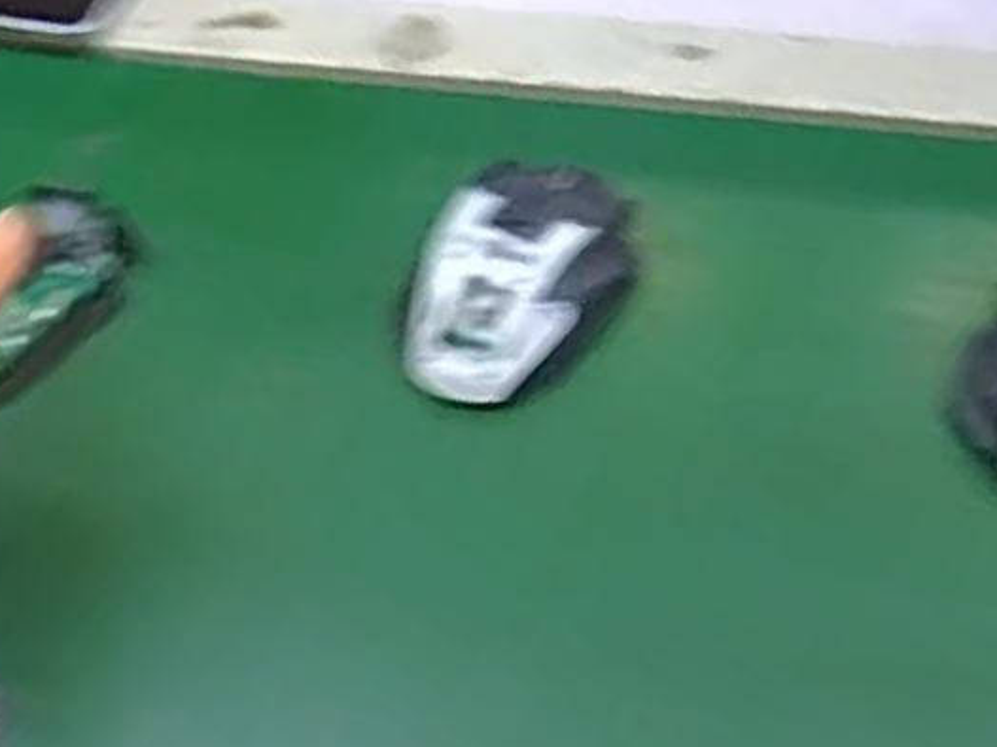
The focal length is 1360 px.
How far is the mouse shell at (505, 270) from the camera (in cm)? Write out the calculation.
Opposite edges: (506, 162), (506, 407)
Actual span ≈ 9.5 cm
Apparent span = 407 - 162 = 245 px
Depth = focal length × actual span / apparent span = 1360 × 9.5 / 245 = 52.7 cm
